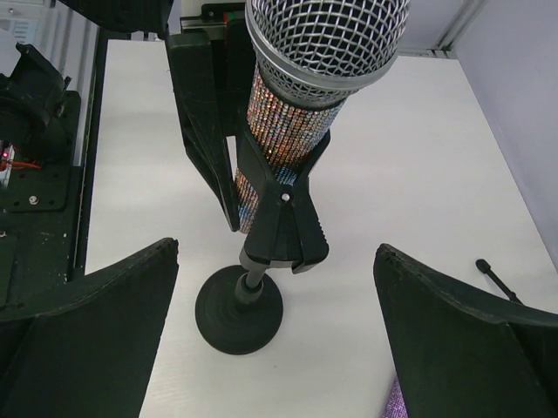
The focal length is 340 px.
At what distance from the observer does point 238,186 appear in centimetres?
22.1

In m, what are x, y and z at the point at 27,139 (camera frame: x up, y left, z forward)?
(0.081, 0.298, 0.399)

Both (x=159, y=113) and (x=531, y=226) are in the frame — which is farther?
(x=531, y=226)

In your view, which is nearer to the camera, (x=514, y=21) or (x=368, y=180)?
(x=368, y=180)

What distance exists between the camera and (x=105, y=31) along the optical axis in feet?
1.952

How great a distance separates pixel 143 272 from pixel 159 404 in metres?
0.337

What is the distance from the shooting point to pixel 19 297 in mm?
391

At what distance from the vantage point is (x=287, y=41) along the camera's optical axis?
0.104 meters

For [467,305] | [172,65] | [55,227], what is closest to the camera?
[467,305]

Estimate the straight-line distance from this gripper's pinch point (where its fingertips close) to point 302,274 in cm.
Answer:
32.6

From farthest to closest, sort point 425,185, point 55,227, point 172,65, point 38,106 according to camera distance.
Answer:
point 425,185 > point 55,227 > point 38,106 > point 172,65

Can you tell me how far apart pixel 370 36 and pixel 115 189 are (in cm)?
45.0

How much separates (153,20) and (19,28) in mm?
481

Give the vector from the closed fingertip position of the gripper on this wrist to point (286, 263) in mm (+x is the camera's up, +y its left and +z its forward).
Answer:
(-7, -6, 9)

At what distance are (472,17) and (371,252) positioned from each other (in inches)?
22.60

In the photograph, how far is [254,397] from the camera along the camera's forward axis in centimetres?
39.3

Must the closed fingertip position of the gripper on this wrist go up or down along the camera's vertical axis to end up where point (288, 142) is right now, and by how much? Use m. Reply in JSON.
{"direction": "up", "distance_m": 0.047}

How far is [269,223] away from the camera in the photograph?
15.7cm

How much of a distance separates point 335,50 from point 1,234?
0.481m

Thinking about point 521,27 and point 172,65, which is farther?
point 521,27

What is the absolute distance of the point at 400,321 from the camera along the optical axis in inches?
4.56

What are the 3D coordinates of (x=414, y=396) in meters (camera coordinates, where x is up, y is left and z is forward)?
(-0.058, -0.041, 0.103)

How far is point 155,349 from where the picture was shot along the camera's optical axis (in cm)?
12.6

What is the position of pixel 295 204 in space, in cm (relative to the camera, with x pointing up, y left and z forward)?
(0.2, -0.7, 16.0)

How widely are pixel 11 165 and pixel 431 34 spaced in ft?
2.739

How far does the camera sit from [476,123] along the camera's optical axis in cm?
65.6

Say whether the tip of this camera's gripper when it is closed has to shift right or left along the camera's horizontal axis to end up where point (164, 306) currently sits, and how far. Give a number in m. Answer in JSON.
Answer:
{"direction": "left", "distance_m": 0.043}
